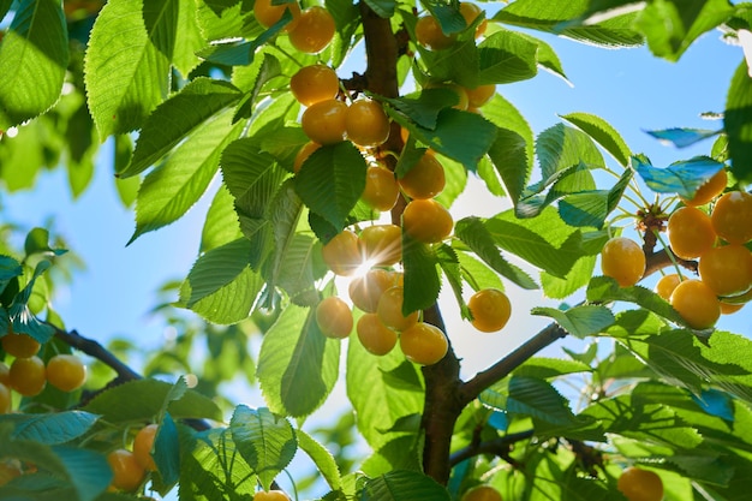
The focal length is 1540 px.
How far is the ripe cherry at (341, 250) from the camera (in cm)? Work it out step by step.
Edge pixels: (344, 230), (344, 276)
True size ~ 2.0 cm
Size in pixels = 276 - 230 = 46 px
Distance = focal length * true size / size in pixels = 1540 * 2.0 / 46 = 67.0 cm
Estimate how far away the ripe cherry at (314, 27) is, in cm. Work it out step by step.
Edge pixels: (295, 48), (330, 13)
True size ~ 2.1 cm
Size in pixels = sqrt((330 - 295)**2 + (48 - 13)**2) = 49 px
Distance = focal length * true size / size in pixels = 1540 * 2.1 / 49 = 66.0 cm
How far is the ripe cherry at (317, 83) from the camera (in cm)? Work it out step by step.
Edge pixels: (290, 85), (339, 85)
True size ~ 2.1 cm
Size in pixels = 339 - 290 = 49 px
Distance = focal length * true size / size in pixels = 1540 * 2.1 / 49 = 66.0 cm
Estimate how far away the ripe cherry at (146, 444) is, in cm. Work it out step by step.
Edge pixels: (150, 424), (148, 471)
True size ~ 2.2 cm
Size in pixels = sqrt((150 - 148)**2 + (471 - 424)**2) = 47 px
Distance = focal length * true size / size in pixels = 1540 * 2.2 / 47 = 72.1 cm
